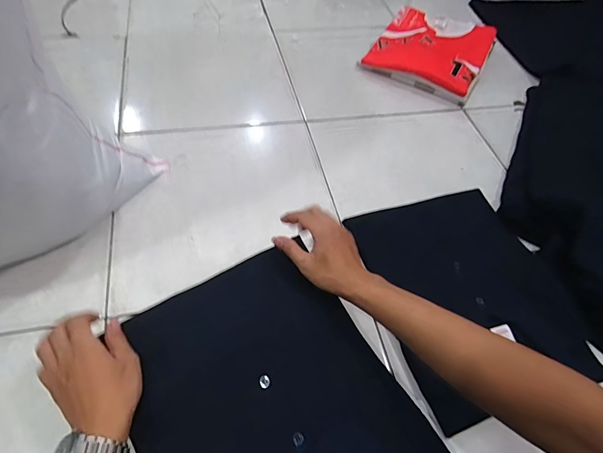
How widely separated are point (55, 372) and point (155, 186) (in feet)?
1.218

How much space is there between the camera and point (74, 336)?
0.373 m

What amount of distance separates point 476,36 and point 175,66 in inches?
32.79

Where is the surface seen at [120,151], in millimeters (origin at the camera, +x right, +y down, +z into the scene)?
(-320, -132, 612)

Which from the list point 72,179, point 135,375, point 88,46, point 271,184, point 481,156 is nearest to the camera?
point 135,375

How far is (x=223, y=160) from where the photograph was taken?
27.20 inches

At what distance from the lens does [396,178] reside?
2.450ft

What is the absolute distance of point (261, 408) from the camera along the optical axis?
390 mm

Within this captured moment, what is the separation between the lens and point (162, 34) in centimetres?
99.9

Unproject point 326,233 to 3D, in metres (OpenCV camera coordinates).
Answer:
(0.032, 0.009, 0.459)

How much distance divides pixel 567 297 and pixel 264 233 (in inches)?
19.85

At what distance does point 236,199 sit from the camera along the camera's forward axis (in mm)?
656

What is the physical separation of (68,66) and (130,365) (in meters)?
0.787

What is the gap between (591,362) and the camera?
1.786 feet

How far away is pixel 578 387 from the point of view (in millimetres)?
315

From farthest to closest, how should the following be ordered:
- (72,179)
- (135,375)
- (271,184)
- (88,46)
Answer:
(88,46)
(271,184)
(72,179)
(135,375)

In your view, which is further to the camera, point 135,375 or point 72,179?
point 72,179

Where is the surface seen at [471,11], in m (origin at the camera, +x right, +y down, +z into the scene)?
(0.545, -0.690, 1.175)

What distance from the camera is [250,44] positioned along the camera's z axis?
0.996 meters

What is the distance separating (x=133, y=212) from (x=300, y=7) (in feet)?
2.817

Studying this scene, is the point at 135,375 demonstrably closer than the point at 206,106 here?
Yes

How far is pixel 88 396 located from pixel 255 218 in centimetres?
37.1

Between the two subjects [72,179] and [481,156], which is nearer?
[72,179]
